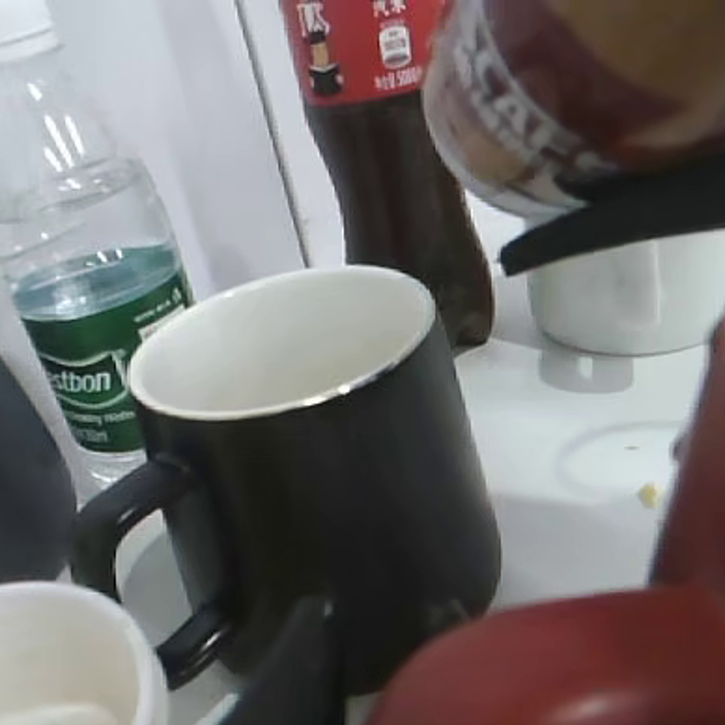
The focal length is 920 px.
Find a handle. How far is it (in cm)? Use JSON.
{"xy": [531, 696], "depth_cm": 6.9}
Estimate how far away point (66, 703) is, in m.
0.171
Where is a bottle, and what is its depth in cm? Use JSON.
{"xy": [75, 215], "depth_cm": 27.9}
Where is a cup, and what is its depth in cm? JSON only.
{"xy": [311, 468], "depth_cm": 20.0}
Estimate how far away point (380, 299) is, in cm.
24.0
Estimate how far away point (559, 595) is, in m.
0.247
